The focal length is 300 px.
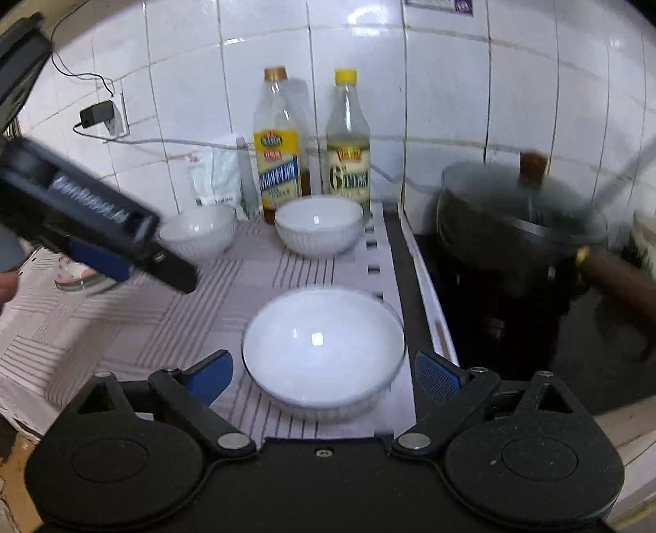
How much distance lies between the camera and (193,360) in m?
0.280

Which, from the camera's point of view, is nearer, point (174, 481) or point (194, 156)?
point (174, 481)

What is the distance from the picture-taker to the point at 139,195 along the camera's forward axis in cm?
56.7

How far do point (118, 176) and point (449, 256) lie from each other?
674 mm

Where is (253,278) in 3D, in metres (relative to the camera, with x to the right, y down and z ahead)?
(-0.088, -0.007, 0.388)

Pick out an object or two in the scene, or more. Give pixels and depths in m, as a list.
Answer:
- plate [78,279]: 0.339 m
- white bag [215,176]: 0.487 m
- charger [99,117]: 0.401 m

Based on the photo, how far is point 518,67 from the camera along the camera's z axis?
1.151ft

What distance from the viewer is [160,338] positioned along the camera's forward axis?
305mm

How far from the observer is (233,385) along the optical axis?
0.256 m

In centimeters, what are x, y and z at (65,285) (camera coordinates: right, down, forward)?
(-38.5, 0.2, 33.7)

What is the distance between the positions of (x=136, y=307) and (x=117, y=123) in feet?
1.358

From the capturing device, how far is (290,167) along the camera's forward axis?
43.6cm

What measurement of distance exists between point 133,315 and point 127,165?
0.391 m

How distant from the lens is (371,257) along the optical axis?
410 millimetres

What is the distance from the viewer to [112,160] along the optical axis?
0.515m

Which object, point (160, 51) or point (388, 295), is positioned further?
point (160, 51)

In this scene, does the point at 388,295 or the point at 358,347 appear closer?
the point at 358,347

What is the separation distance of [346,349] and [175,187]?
0.509 m
